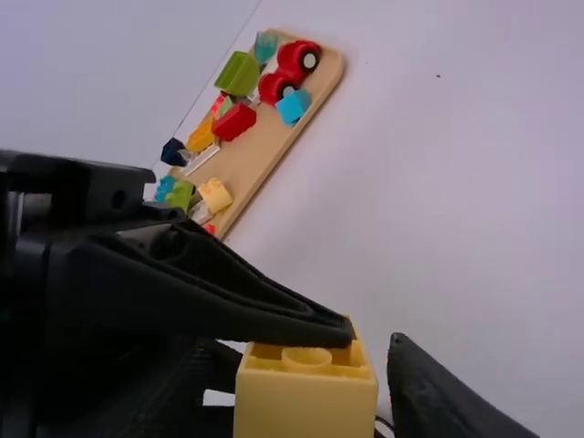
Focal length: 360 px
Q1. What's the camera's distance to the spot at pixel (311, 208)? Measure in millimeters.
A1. ~374 mm

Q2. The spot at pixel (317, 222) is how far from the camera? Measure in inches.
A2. ~14.2 in

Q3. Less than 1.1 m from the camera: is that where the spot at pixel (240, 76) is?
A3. yes

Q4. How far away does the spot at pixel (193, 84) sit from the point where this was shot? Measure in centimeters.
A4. ~74.3 cm

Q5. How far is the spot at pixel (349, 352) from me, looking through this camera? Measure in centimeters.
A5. ~9.5 cm

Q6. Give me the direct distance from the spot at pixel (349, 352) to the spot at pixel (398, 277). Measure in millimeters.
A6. ~193 mm

